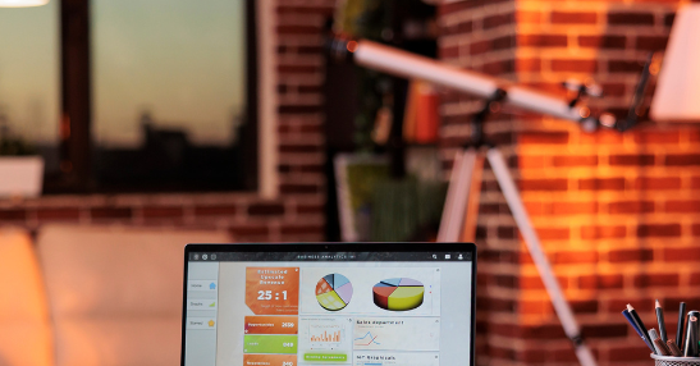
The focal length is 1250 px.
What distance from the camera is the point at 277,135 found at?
5.62 m

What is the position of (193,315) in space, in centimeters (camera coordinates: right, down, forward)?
(-19, 16, 151)

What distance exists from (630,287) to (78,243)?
1.84m

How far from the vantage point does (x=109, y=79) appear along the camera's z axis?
5506 mm

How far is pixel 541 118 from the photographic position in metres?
3.98

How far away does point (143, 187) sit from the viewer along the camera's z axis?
5539 millimetres

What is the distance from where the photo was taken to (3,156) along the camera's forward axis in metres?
5.18

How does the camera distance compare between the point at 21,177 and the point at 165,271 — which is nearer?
the point at 165,271

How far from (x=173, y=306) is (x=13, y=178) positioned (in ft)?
4.07

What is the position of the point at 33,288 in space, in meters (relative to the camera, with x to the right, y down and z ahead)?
(-1.07, 0.36, 4.16)

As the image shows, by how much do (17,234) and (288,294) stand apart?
9.77ft

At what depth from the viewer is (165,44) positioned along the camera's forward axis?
18.3ft

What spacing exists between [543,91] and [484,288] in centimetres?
68

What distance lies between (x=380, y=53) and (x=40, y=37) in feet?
6.29

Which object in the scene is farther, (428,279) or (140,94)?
(140,94)

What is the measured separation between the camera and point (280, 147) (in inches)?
222

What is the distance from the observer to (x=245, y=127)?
5.70 metres

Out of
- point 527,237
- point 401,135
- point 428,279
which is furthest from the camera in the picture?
point 401,135

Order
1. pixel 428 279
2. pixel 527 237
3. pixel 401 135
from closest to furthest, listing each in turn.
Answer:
pixel 428 279, pixel 527 237, pixel 401 135

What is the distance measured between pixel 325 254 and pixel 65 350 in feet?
9.11

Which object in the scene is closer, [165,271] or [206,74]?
[165,271]

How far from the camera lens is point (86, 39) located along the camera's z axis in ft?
17.9

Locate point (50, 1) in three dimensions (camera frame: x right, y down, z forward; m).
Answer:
(-1.31, -0.80, 5.41)
